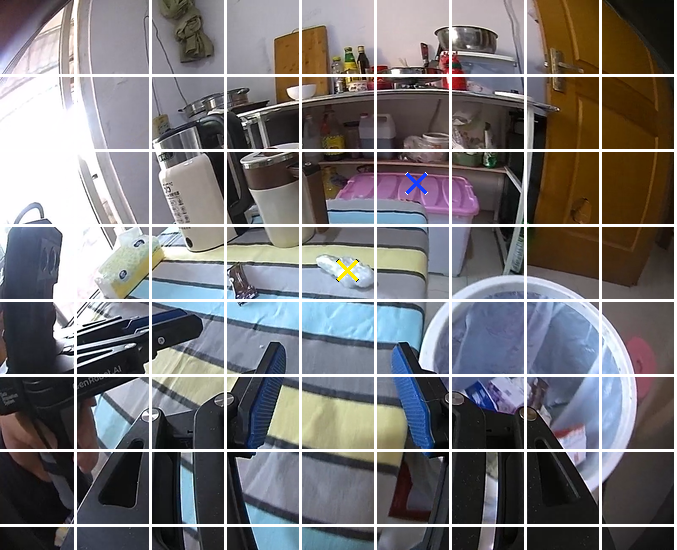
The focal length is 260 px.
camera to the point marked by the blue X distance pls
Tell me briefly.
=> Its depth is about 99.0 cm.
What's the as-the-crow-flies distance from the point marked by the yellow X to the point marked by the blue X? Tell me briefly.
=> Estimated: 88.3 cm.
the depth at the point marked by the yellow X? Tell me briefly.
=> 27.4 cm or so.
